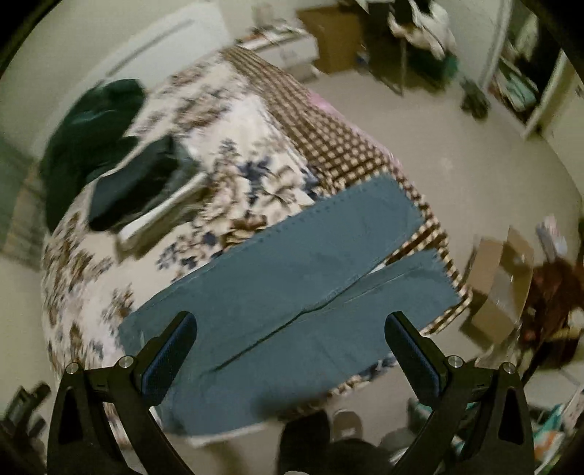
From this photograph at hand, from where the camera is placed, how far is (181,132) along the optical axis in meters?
0.618
